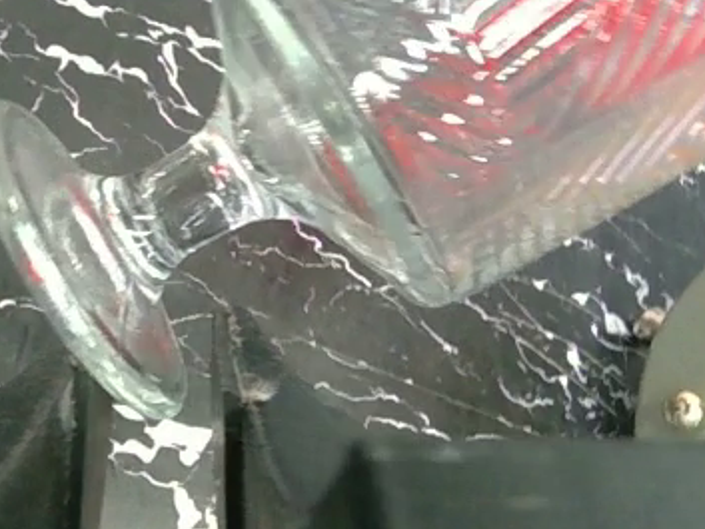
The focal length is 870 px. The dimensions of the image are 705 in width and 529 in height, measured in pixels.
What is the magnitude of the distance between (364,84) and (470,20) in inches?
0.55

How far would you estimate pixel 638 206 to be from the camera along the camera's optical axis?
2.065ft

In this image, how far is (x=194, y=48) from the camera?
0.449 meters

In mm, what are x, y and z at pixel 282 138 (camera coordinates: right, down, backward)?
(-10, -17, -114)

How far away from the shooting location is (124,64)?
41.9 cm

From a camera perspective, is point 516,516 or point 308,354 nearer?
point 516,516

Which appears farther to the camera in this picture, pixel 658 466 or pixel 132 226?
pixel 132 226

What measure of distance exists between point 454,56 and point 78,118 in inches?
12.87

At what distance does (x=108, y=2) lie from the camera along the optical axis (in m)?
0.426

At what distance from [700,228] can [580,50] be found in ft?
1.951

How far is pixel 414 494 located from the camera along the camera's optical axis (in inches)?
1.61

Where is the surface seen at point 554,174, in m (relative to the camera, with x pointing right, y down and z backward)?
(0.025, -0.012, -0.115)

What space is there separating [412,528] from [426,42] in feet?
0.239

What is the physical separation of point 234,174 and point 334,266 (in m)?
0.332

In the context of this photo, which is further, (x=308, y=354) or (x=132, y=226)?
(x=308, y=354)

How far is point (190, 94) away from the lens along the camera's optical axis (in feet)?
1.437

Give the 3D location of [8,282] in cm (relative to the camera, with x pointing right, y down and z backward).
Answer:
(-14.6, 0.8, -35.1)

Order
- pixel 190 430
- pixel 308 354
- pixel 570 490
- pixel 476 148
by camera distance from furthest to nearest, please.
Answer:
pixel 308 354, pixel 190 430, pixel 476 148, pixel 570 490

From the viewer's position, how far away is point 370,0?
103mm

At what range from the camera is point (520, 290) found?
1.750 feet

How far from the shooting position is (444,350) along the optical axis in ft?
1.585

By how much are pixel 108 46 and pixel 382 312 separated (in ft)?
0.646

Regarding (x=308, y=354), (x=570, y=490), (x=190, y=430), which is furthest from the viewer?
(x=308, y=354)
